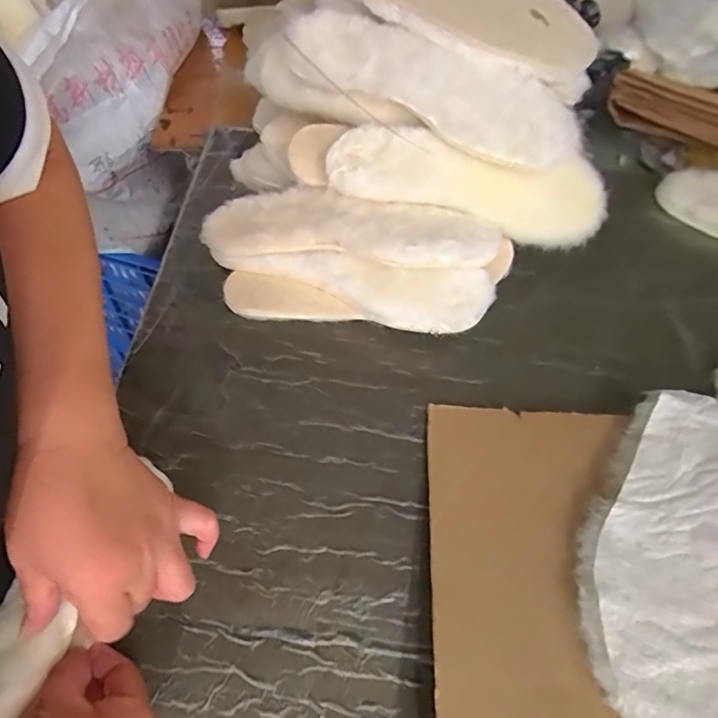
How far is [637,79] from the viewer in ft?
2.20

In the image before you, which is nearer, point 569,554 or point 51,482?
point 51,482

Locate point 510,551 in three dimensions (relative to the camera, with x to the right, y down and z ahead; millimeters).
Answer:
(106, 138, 381)

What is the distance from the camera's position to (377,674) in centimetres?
35.9

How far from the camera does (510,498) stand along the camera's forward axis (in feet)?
1.34

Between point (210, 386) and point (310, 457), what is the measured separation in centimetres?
11.1

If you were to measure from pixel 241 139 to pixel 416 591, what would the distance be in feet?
1.75

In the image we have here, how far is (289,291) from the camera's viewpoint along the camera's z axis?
506 mm

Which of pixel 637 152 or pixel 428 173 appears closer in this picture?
pixel 428 173

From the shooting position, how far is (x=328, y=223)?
0.47 metres

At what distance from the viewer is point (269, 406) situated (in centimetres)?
45.0

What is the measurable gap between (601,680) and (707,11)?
86.3cm

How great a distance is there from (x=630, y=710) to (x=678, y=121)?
687mm

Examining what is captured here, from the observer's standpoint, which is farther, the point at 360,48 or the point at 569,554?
the point at 360,48

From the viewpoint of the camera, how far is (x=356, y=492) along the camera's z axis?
422 mm

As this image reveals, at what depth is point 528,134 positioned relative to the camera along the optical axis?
1.481ft

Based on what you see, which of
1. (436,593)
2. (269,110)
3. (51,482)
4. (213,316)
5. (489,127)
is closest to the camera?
(51,482)

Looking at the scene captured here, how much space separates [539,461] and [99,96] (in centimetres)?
67.7

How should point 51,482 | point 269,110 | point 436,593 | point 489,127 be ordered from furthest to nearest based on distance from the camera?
1. point 269,110
2. point 489,127
3. point 436,593
4. point 51,482

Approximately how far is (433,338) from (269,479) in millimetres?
205

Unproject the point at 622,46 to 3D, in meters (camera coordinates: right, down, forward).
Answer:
(0.325, -0.390, 0.665)

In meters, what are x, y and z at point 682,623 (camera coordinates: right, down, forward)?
(0.195, 0.161, 0.334)

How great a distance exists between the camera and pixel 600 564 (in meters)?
0.36
